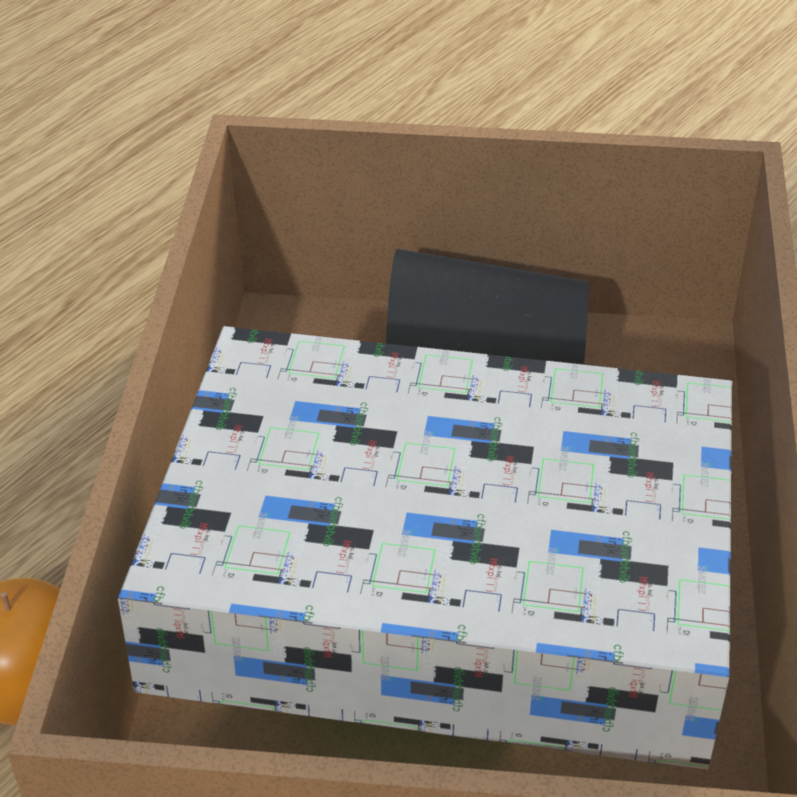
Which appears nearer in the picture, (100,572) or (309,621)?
(309,621)

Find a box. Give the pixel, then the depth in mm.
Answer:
[445,547], 597 mm

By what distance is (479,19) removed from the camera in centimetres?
113.9

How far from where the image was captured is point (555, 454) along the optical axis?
635 millimetres

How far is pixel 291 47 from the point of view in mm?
1115

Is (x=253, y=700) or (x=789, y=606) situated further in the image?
(x=789, y=606)

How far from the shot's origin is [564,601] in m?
0.58

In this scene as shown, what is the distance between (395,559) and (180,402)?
0.21 meters

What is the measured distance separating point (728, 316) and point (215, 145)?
0.30 meters

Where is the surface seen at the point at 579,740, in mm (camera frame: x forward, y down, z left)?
(590, 128, -68)

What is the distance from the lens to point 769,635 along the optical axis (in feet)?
2.31

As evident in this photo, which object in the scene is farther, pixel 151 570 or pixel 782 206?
pixel 782 206

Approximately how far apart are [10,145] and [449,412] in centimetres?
49.9

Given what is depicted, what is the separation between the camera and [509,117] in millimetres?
1050

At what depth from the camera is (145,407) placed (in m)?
0.70

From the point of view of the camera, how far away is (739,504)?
799 mm

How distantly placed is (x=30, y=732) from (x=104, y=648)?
8.6 centimetres

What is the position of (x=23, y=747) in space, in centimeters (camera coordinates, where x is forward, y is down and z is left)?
(56.4, 12.5, 13.4)
